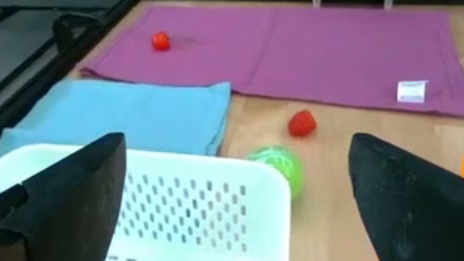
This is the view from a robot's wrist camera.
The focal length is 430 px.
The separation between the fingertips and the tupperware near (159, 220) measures 212 millimeters.
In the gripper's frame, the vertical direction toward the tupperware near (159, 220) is down.
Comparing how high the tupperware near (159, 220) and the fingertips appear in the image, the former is lower.
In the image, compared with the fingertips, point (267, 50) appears higher.
